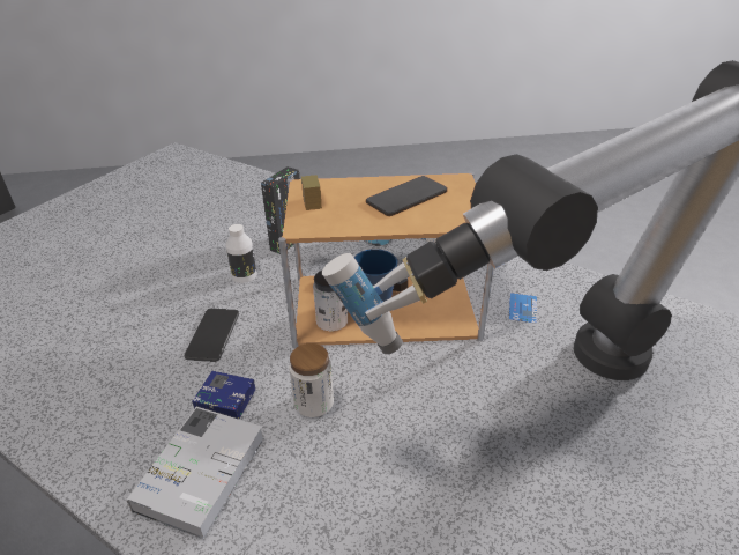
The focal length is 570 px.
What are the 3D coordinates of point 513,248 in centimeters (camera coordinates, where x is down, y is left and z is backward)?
(-3.3, -16.3, -65.3)

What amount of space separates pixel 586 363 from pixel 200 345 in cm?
71.3

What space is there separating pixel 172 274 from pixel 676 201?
1.002 m

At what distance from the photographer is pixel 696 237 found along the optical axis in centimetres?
89.6

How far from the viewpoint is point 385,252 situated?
1.150 meters

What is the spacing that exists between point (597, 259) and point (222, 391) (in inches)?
84.89

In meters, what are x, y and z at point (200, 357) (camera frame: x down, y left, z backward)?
(0.150, 0.316, -1.054)

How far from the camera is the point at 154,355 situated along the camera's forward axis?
1071mm

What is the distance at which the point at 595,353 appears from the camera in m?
1.018

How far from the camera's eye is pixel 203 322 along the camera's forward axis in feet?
3.720

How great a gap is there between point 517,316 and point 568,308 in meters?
0.111

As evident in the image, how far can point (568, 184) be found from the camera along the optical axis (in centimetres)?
63.2

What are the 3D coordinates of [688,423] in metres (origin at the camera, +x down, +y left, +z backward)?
(0.237, -0.517, -0.938)

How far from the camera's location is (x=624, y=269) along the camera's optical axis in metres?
0.970

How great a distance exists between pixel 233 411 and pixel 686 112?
790mm

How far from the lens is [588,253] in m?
2.696

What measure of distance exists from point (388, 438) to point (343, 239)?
0.331 metres

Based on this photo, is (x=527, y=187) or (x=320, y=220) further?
(x=320, y=220)

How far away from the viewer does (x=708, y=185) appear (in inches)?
33.60
